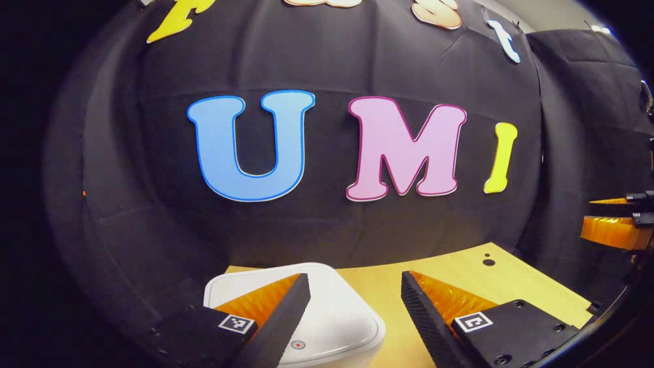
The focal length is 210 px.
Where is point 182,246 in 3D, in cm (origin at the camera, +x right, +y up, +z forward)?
(-53.3, -25.6, 60.0)

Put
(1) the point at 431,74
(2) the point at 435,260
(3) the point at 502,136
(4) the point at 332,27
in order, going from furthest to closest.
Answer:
(2) the point at 435,260, (3) the point at 502,136, (1) the point at 431,74, (4) the point at 332,27

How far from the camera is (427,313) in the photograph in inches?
3.05

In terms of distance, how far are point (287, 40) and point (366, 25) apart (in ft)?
0.75

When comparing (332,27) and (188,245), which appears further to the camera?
(188,245)

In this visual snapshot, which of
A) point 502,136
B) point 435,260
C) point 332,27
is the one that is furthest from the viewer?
point 435,260

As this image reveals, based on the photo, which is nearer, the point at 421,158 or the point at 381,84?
the point at 381,84

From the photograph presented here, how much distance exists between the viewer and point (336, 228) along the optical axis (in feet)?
2.03

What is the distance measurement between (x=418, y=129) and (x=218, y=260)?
832 mm

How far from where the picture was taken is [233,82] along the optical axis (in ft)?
1.44

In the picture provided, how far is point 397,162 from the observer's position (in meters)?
0.55

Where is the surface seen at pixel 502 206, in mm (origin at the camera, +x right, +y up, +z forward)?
(695, -111, 619)

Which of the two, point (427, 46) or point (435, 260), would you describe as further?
point (435, 260)

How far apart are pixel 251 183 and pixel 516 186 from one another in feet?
3.16

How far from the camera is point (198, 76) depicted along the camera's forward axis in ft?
1.37

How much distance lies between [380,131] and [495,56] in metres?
0.59

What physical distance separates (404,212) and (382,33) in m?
0.62

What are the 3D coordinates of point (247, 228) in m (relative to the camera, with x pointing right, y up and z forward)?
(-0.249, -0.153, 0.602)

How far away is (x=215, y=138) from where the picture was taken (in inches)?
18.69

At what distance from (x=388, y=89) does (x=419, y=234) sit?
0.53 meters

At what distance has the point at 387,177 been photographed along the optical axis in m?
0.57

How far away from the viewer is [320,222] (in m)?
0.61

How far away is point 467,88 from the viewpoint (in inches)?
18.87
